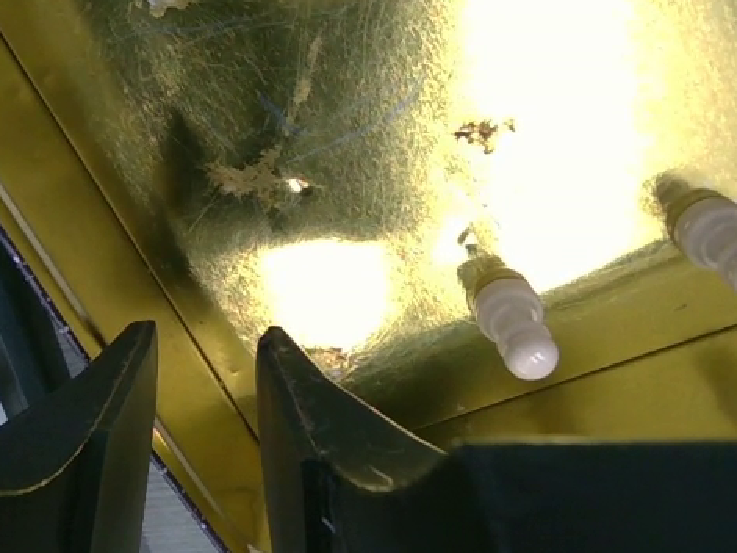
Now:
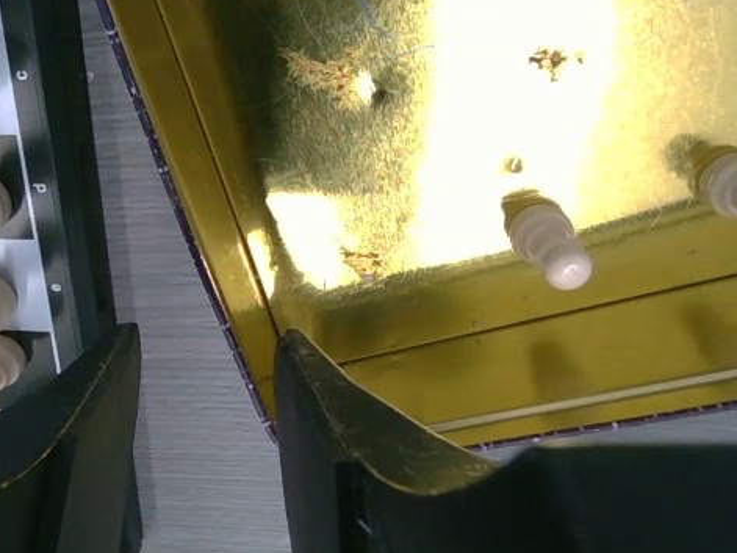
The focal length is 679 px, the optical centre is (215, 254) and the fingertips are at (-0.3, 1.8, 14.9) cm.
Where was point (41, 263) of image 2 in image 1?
out of view
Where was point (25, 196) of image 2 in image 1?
out of view
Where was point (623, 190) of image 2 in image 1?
[594, 247]
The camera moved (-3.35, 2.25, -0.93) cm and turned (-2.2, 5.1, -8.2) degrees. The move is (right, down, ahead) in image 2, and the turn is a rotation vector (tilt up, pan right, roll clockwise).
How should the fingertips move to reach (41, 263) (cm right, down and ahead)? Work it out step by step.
Same point in image 1: out of view, so can't triangulate
Depth by eye ≈ 20.2 cm
Right of the camera = (x - centre x) × depth / focal length = (41 - 215) × 20.2 / 679 = -5.2 cm
Down from the camera = (y - centre y) × depth / focal length = (263 - 254) × 20.2 / 679 = 0.3 cm
Offset = (right, down, depth) - fingertips = (-5.2, 0.3, 20.2) - (-0.3, 1.8, 14.9) = (-4.9, -1.5, 5.3) cm
Between the fingers? no
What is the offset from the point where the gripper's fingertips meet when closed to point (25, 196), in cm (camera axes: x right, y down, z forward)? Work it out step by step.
Same point in image 1: out of view, so can't triangulate
Depth by eye ≈ 19.4 cm
Right of the camera = (x - centre x) × depth / focal length = (25 - 215) × 19.4 / 679 = -5.4 cm
Down from the camera = (y - centre y) × depth / focal length = (196 - 254) × 19.4 / 679 = -1.7 cm
Offset = (right, down, depth) - fingertips = (-5.4, -1.7, 19.4) - (-0.3, 1.8, 14.9) = (-5.1, -3.5, 4.5) cm
Between the fingers? no
